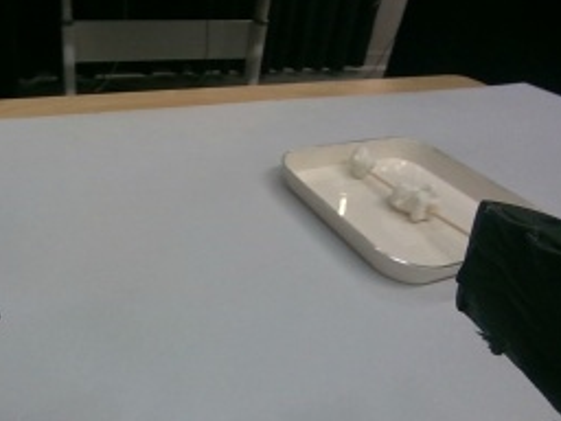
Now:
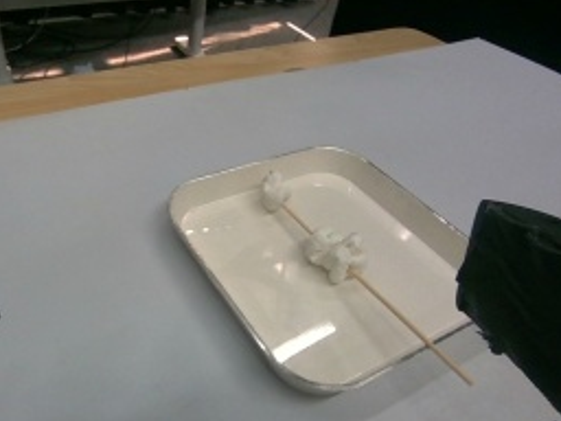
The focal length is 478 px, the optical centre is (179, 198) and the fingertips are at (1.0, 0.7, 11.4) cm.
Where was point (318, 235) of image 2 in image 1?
[401, 187]
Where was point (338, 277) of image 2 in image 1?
[418, 215]
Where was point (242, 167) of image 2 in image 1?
[333, 146]
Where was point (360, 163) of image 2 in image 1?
[429, 150]
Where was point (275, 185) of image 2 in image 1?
[362, 155]
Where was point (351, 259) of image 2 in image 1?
[429, 201]
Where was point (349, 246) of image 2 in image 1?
[428, 191]
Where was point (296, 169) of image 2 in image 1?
[377, 153]
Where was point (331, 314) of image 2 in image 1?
[415, 241]
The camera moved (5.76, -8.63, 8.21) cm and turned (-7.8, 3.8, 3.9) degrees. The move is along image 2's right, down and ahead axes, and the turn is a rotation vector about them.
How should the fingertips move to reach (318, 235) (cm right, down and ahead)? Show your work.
Match in image 1: (401, 187)
Lens distortion: small
With the camera's turn undone = (401, 187) rotated by (7.8, -3.8, -3.9) degrees = (363, 109)
Parallax in y = 109 - 235 = -126 px
Pixels from centre = 109 - 198 = -89 px
Depth = (focal length * move down - pixels from centre * move ahead) / parallax = (478 * (-8.63) - (-89) * 8.21) / (-126) = (-4125.14 - (-730.69)) / (-126) = -3394.45 / (-126) = 26.9 cm
Right of the camera = (x - centre x) * depth / focal length = (318 - 179) * 26.9 / 478 = 7.8 cm
Down from the camera = (y - centre y) * depth / focal length = (235 - 198) * 26.9 / 478 = 2.1 cm
Offset = (right, down, depth) - fingertips = (7.8, 2.1, 26.9) - (1.0, 0.7, 11.4) = (6.8, 1.4, 15.5) cm
Is that point where the fingertips would close? no
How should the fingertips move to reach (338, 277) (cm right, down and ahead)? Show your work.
Match in image 1: (418, 215)
Lens distortion: small
With the camera's turn undone = (418, 215) rotated by (7.8, -3.8, -3.9) degrees = (379, 135)
Parallax in y = 135 - 277 = -142 px
Pixels from centre = 135 - 198 = -63 px
Depth = (focal length * move down - pixels from centre * move ahead) / parallax = (478 * (-8.63) - (-63) * 8.21) / (-142) = (-4125.14 - (-517.23)) / (-142) = -3607.91 / (-142) = 25.4 cm
Right of the camera = (x - centre x) * depth / focal length = (338 - 179) * 25.4 / 478 = 8.4 cm
Down from the camera = (y - centre y) * depth / focal length = (277 - 198) * 25.4 / 478 = 4.2 cm
Offset = (right, down, depth) - fingertips = (8.4, 4.2, 25.4) - (1.0, 0.7, 11.4) = (7.4, 3.5, 14.0) cm
Is that point where the fingertips would close? no
